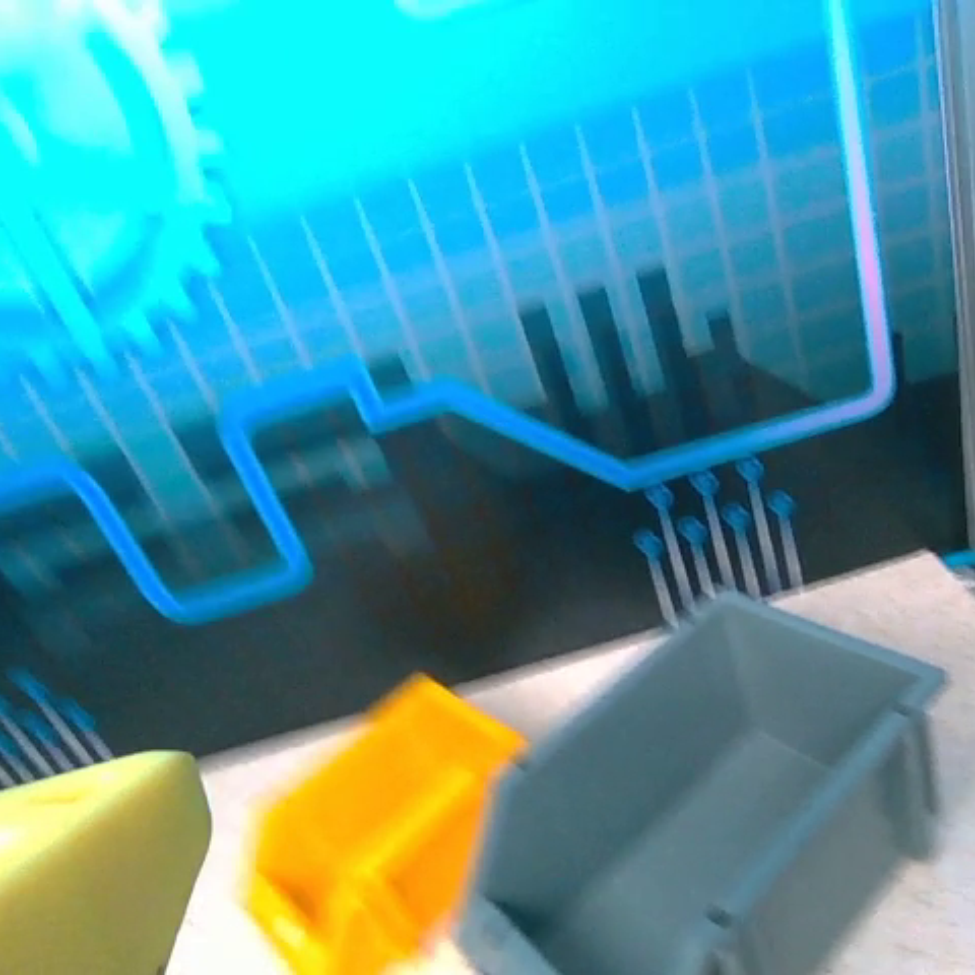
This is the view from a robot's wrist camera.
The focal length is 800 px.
fingertip line-up move for the grey plastic bin at (724, 811): right by 86 mm, down by 327 mm
estimated depth of the grey plastic bin at (724, 811): 500 mm
